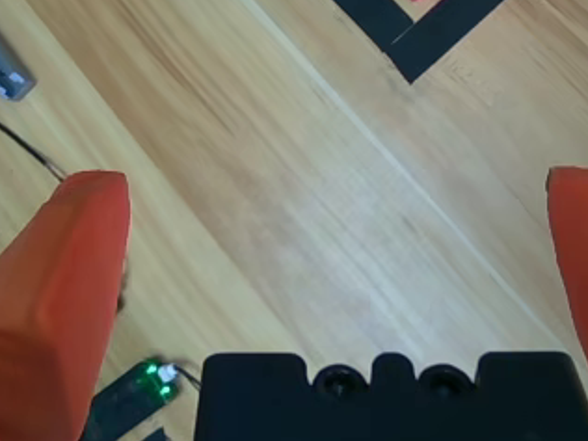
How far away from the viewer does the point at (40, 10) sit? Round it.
approx. 15 inches
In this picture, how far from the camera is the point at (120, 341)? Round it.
approx. 15 inches
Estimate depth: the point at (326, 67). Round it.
approx. 13 inches
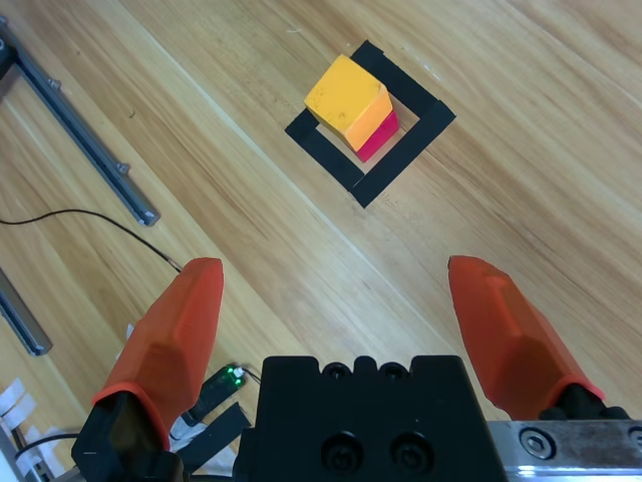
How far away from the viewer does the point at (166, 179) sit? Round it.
approx. 15 inches
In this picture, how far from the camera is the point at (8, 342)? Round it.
approx. 17 inches
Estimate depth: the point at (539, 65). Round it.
approx. 12 inches
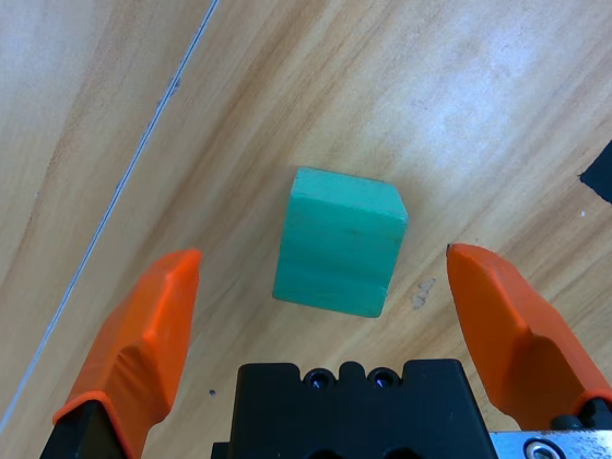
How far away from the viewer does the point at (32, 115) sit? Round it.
approx. 7 inches
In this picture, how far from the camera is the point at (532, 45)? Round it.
approx. 6 inches
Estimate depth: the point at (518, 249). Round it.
approx. 7 inches
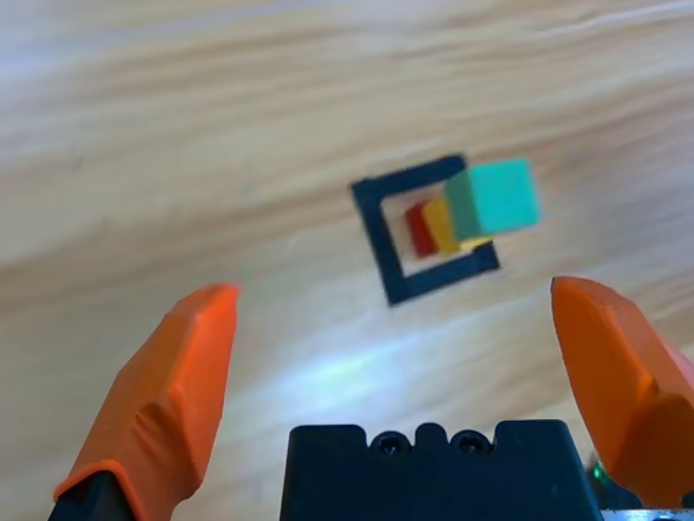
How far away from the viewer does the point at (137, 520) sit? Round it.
approx. 3 inches
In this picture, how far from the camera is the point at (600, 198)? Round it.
approx. 18 inches
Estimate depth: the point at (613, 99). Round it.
approx. 18 inches
